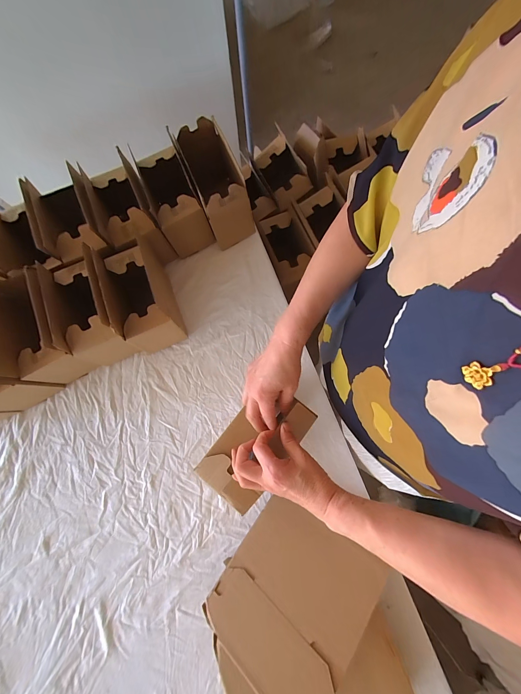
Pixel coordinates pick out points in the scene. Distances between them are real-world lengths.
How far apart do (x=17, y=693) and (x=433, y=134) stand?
1.080 meters

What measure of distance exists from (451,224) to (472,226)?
1.7 centimetres

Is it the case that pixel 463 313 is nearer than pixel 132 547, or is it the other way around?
pixel 463 313

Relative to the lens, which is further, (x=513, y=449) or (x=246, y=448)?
(x=246, y=448)

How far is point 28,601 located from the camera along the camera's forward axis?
56.1 cm

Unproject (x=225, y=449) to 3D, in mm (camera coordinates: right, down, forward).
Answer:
(-57, 165, 434)

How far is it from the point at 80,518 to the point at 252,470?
488 millimetres

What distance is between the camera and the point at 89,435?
63.7 centimetres

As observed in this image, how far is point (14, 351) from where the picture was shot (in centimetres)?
54.5

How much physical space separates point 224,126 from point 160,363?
723 millimetres

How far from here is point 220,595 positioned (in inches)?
19.68

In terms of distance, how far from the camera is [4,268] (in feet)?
1.787

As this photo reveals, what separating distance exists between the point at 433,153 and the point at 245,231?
1.753 feet

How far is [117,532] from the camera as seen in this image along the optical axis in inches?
22.94

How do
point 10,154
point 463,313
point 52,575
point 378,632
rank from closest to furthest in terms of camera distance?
point 463,313, point 378,632, point 52,575, point 10,154

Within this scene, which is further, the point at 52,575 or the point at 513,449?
the point at 52,575

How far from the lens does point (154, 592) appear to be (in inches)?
21.81

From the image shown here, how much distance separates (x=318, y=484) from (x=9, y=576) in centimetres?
71.6

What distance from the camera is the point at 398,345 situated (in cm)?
24.9

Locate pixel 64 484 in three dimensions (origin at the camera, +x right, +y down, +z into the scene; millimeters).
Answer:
(-447, 314, 615)

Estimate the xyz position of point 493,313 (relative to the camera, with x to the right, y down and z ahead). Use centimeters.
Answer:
(13.9, -2.0, 16.1)

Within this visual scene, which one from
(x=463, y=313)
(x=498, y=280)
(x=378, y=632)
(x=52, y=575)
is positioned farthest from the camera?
(x=52, y=575)

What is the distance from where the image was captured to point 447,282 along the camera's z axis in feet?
0.602
